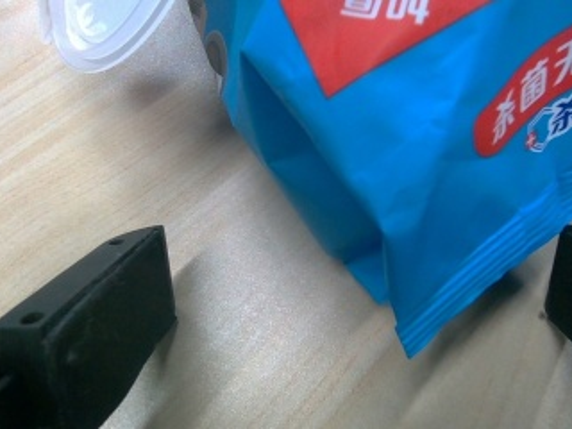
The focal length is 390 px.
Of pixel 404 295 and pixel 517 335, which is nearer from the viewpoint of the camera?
pixel 404 295

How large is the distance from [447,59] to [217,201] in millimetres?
90

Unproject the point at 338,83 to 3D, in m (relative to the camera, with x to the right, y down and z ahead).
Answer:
(0.009, -0.022, 0.065)

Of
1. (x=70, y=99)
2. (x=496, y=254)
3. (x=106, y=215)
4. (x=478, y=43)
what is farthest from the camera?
(x=70, y=99)

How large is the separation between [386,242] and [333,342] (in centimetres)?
5.7

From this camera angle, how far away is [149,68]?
15.7 cm

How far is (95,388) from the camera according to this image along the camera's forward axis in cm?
7.0

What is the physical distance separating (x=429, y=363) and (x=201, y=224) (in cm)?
8.2

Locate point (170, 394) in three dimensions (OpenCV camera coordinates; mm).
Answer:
(-32, 50, 110)

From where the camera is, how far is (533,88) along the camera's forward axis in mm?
70

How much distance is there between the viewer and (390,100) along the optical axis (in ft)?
0.20

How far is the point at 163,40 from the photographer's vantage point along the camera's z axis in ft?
0.53

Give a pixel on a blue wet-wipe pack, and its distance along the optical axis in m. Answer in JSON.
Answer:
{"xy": [440, 126], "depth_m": 0.061}

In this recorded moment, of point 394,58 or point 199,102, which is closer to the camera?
point 394,58

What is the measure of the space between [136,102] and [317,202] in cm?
9.0

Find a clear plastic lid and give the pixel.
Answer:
[102,31]

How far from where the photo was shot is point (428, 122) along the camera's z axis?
2.40 inches

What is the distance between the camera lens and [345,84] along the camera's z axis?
0.06m

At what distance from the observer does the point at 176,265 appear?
0.408ft
